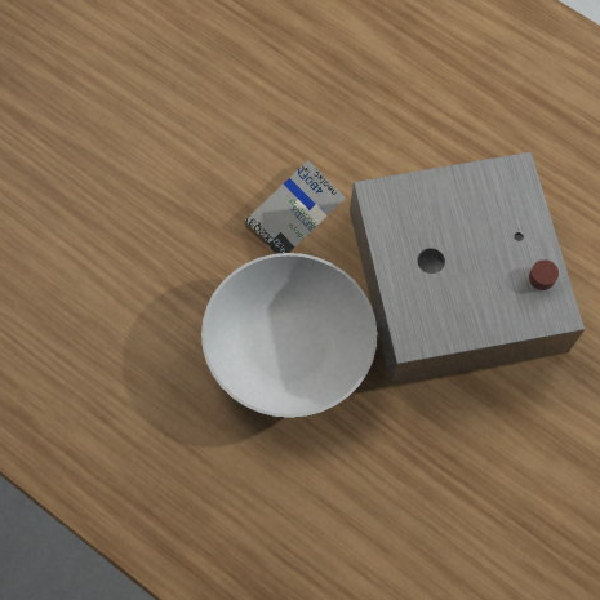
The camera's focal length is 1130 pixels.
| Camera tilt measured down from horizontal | 68° |
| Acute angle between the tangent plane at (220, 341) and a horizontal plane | 49° |
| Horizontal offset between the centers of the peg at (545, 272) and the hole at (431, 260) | 10.2 cm |
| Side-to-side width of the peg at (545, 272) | 2.4 cm |
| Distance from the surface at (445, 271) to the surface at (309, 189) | 17.5 cm |
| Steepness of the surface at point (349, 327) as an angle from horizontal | 42° |
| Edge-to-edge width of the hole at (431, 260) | 2.6 cm |
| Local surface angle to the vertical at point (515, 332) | 90° |
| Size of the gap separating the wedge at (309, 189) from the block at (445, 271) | 1.3 cm |
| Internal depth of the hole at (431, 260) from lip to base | 1.6 cm |
